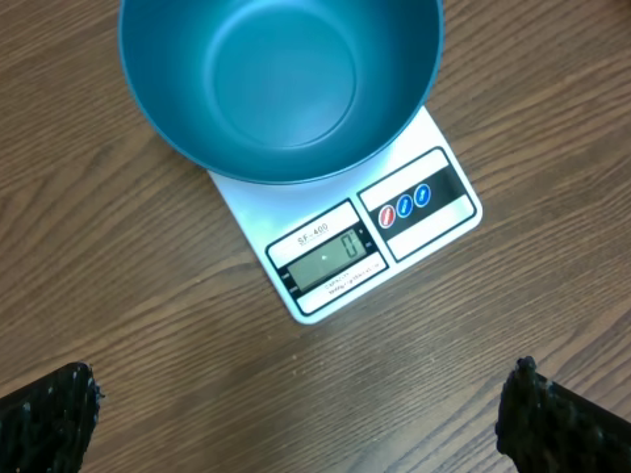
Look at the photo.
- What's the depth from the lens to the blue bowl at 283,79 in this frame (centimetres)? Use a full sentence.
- The distance from the camera to the blue bowl at 283,79 is 28.1 centimetres.
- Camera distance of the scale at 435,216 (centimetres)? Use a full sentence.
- The scale at 435,216 has a depth from the camera of 29.7 centimetres.
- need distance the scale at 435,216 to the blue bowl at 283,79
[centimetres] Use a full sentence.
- The vector from the scale at 435,216 to the blue bowl at 283,79 has a length of 13.8 centimetres.
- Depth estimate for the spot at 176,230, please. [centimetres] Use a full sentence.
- From where the picture was taken, the spot at 176,230 is about 30.9 centimetres away.
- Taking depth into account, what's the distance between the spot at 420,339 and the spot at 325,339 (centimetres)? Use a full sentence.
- A string stretched from the spot at 420,339 to the spot at 325,339 would measure 6.7 centimetres.
